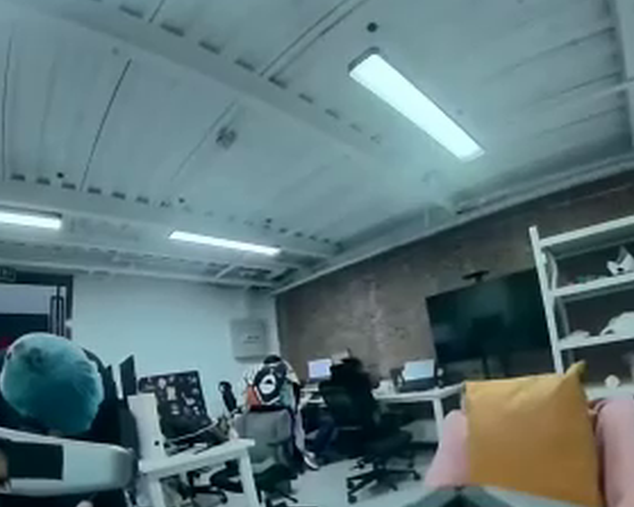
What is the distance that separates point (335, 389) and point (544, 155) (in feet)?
9.871

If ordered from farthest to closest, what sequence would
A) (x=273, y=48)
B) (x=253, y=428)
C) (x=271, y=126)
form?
(x=271, y=126) → (x=253, y=428) → (x=273, y=48)

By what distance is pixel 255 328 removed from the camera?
19.282 ft

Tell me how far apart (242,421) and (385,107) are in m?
2.536

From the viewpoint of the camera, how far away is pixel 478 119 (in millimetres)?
2550

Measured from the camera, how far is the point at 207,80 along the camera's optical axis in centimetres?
203.8

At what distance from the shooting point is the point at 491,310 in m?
2.726

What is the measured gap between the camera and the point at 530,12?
5.173ft

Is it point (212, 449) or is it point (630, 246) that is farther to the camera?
point (630, 246)

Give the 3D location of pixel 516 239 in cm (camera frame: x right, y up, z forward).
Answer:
(196.1, 20.1, 307.4)

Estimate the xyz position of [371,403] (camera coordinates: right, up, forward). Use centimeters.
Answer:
(44.4, -140.1, 305.2)

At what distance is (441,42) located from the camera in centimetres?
190.9

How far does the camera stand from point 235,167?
3.245 meters

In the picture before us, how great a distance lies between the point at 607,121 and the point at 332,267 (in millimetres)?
3817

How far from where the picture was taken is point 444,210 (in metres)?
3.793

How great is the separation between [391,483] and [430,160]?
2.915 metres

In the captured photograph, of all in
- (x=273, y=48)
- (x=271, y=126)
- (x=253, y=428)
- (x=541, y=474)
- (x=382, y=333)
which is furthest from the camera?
(x=382, y=333)

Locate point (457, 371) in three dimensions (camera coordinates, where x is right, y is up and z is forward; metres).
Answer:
(1.429, -1.249, 3.272)

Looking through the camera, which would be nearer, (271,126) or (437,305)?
(271,126)

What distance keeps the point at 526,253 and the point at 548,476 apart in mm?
2882

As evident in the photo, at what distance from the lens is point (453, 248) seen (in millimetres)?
3656

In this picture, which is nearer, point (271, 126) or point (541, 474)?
point (541, 474)

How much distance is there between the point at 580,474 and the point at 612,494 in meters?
0.098
